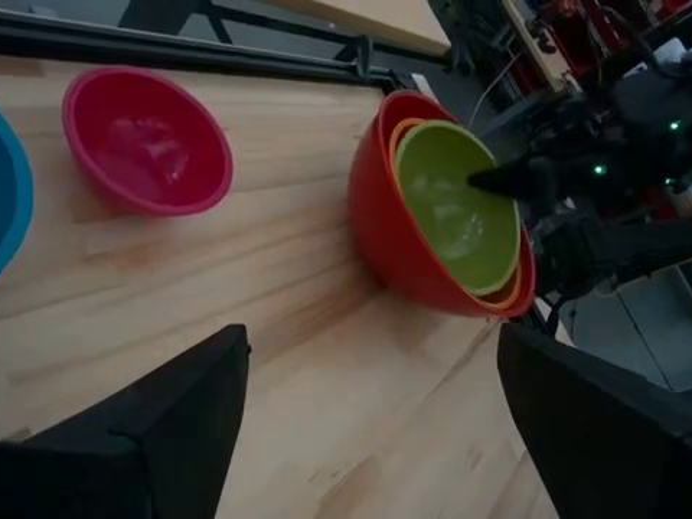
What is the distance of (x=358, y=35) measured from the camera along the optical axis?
652 millimetres

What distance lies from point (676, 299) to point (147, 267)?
17.432 feet

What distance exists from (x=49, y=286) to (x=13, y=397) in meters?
0.067

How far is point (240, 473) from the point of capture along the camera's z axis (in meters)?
0.313

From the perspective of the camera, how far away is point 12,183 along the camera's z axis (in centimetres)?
22.8

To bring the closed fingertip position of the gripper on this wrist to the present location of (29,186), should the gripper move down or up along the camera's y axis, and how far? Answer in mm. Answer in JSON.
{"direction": "up", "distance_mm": 57}

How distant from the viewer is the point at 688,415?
0.214 ft

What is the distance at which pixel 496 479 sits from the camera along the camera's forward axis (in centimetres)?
51.5

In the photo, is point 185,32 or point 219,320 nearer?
point 219,320

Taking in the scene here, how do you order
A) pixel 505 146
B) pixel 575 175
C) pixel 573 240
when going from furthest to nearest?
pixel 505 146 > pixel 573 240 > pixel 575 175

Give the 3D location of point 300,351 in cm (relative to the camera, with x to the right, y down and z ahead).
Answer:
(-3.9, 7.8, 39.6)

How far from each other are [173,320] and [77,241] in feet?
0.266

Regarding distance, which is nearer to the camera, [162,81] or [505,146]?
[162,81]

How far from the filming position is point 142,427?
0.193ft

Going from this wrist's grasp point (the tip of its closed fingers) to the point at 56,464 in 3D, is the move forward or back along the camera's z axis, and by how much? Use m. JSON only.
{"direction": "back", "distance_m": 0.067}

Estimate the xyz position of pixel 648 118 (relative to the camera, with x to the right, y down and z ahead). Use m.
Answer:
(0.258, -0.120, 0.400)

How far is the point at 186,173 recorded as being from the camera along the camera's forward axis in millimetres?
357

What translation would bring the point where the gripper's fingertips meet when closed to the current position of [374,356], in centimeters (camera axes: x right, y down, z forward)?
(1.9, 7.5, 34.7)

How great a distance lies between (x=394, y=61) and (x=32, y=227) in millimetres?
607

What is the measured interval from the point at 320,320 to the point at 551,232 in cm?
40.1

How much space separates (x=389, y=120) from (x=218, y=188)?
0.210m

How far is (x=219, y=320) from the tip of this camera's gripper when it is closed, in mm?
264

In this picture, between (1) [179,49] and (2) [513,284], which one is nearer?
(1) [179,49]

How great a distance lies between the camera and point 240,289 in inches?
14.86

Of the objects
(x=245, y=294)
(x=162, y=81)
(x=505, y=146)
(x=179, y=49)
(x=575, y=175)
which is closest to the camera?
(x=162, y=81)

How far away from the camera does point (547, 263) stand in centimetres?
65.8

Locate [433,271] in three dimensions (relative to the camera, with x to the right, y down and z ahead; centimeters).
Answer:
(7.6, 1.1, 41.0)
